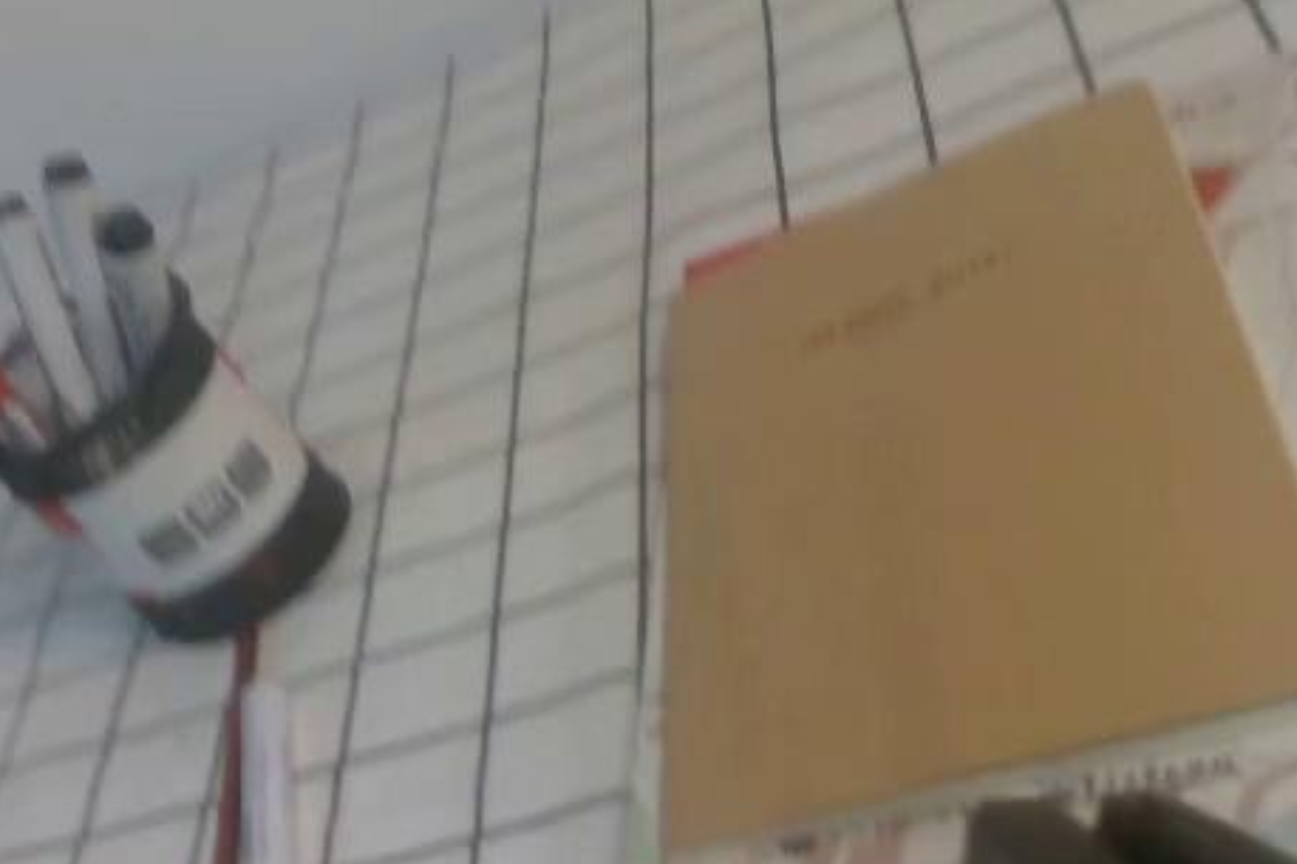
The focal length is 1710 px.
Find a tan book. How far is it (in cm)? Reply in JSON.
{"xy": [984, 463], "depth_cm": 39.8}
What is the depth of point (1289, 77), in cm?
44.4
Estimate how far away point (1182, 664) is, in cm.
33.5
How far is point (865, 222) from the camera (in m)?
0.482
